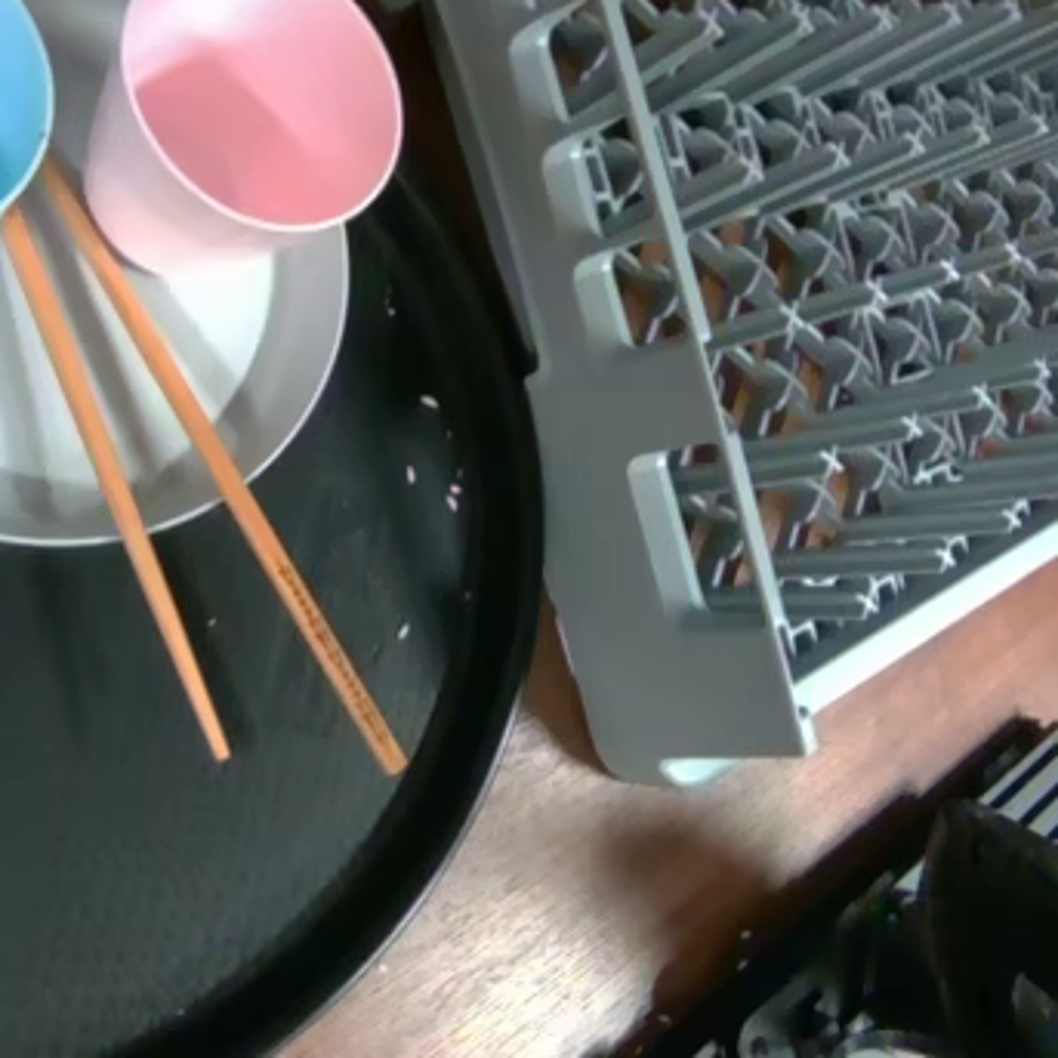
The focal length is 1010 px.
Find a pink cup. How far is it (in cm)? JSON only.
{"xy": [245, 131], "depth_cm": 31.6}
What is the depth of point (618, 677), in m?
0.382
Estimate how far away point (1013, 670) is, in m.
0.570
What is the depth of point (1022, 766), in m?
0.536
